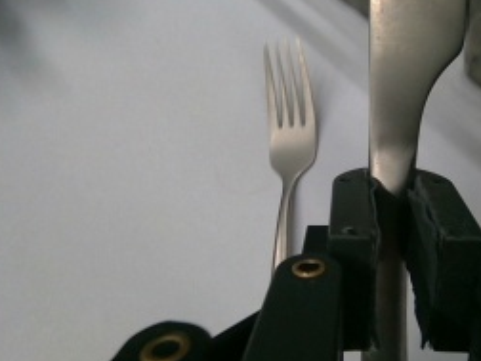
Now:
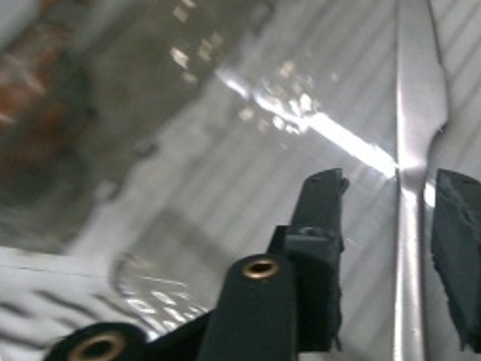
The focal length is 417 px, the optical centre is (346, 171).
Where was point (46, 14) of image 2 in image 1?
out of view
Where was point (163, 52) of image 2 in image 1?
out of view
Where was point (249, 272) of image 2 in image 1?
on the gripper
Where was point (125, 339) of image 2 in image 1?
on the gripper
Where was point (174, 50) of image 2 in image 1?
out of view
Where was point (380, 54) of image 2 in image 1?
out of view
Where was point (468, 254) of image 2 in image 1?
on the gripper
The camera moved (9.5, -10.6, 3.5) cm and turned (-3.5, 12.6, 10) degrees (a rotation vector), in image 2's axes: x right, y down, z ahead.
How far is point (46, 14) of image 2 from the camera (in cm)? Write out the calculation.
Match in image 1: out of view, so can't triangulate
Estimated depth ≈ 19.4 cm
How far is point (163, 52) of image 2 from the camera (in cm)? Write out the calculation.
Match in image 1: out of view, so can't triangulate
Estimated depth ≈ 19.0 cm
